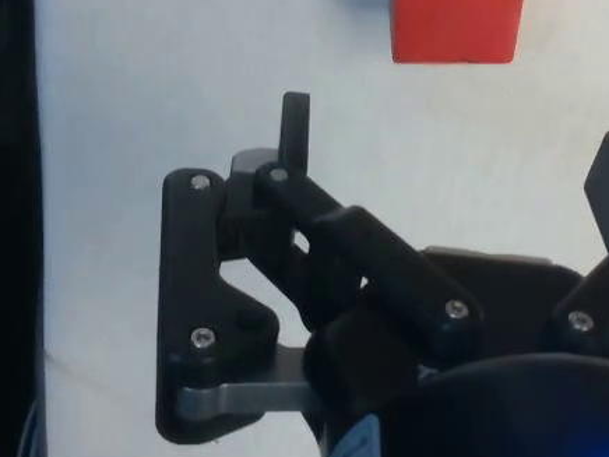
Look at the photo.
The point at (341, 44) appears at a camera distance of 39.6cm.
From the lens, the point at (56, 429) is about 60.4cm away.
The camera sees the point at (115, 99) at a depth of 42.5cm.
Between the point at (115, 99) and the point at (341, 44), the distance is 11.6cm.
From the look of it, the point at (164, 57) is 40.8cm from the camera.
From the lens, the point at (111, 276) is about 50.4cm away.
